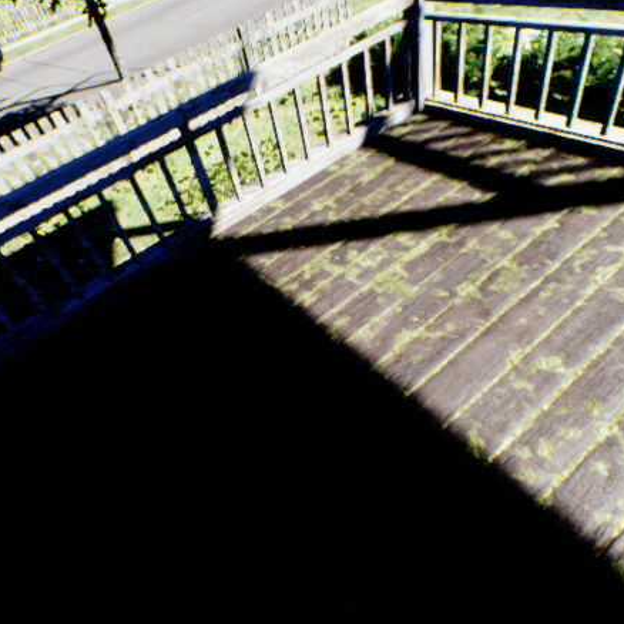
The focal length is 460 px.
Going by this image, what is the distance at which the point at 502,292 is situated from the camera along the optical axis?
295 centimetres

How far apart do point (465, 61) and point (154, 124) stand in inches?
203

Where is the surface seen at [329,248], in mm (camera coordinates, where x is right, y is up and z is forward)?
(123, 499, 3515)

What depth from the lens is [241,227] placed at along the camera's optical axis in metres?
3.91

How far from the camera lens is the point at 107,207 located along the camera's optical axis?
125 inches

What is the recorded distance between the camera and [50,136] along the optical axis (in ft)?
20.0

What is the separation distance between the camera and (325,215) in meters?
3.80

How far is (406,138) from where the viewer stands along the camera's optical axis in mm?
4402

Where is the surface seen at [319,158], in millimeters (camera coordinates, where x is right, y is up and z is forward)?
(58, 1445, 4229)

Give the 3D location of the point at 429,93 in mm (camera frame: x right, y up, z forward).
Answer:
(1163, 2219, 4647)

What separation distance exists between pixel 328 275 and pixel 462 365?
112 centimetres

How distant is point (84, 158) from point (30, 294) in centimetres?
107

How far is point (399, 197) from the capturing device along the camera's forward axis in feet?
12.5

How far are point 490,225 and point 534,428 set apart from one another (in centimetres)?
157

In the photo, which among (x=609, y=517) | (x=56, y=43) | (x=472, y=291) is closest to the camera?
(x=609, y=517)

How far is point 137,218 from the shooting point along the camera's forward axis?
620 cm

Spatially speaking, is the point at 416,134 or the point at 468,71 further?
the point at 468,71

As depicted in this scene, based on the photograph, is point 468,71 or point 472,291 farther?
point 468,71

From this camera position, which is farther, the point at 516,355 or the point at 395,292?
the point at 395,292

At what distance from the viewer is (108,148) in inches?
116

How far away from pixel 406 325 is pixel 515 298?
2.18 ft

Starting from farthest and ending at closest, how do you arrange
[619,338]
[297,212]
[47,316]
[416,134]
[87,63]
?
[87,63], [416,134], [297,212], [47,316], [619,338]

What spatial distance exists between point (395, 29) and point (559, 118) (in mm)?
1598
